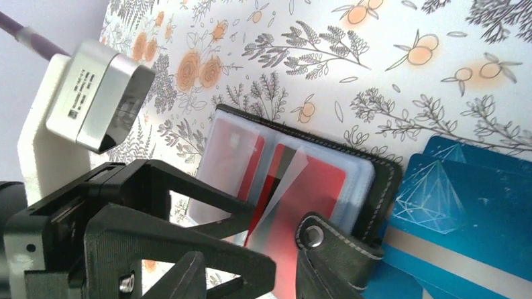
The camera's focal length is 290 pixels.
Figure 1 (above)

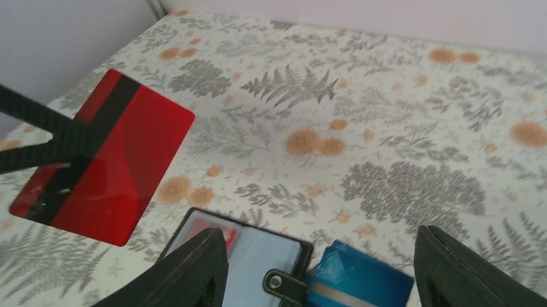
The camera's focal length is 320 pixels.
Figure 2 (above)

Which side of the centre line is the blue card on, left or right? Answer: right
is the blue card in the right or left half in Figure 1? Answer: right
